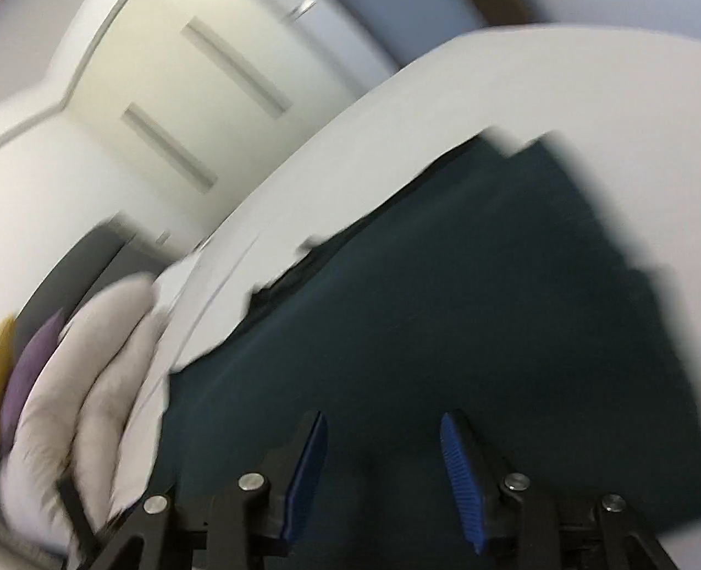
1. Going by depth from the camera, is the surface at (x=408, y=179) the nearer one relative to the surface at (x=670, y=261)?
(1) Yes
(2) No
2
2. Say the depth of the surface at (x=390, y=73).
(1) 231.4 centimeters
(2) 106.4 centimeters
1
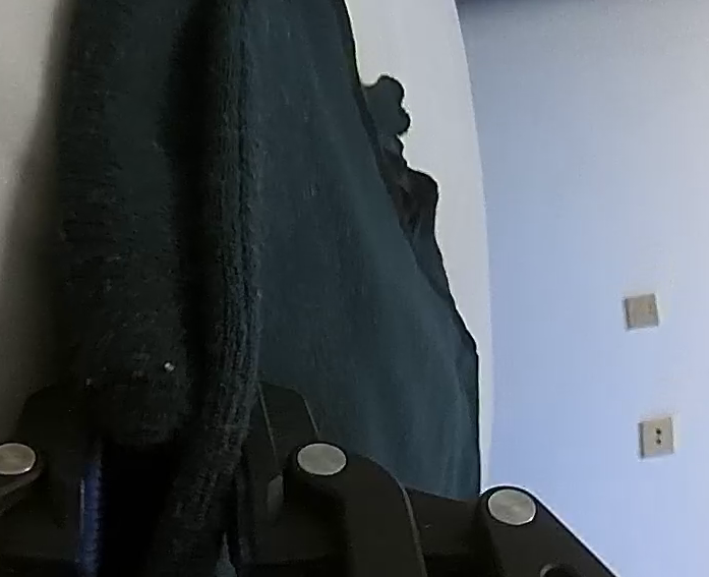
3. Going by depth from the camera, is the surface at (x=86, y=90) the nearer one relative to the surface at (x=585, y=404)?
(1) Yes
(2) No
1
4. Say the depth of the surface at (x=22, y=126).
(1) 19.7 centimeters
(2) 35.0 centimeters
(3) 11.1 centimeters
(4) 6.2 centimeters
3
